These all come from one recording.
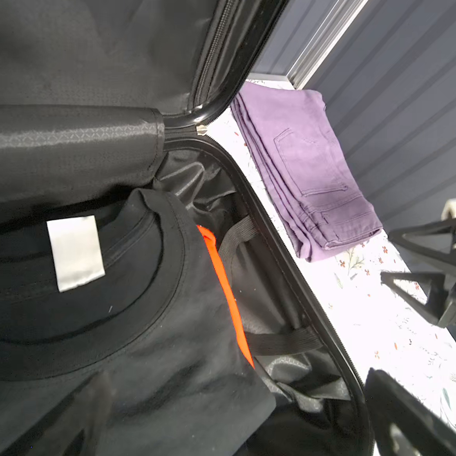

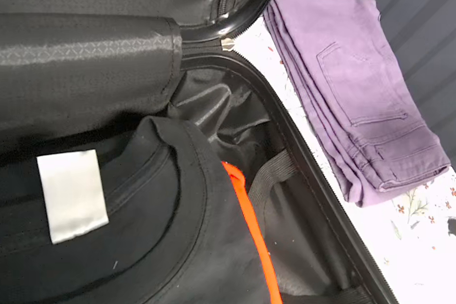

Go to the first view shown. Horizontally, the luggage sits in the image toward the left.
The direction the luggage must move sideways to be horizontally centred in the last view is right.
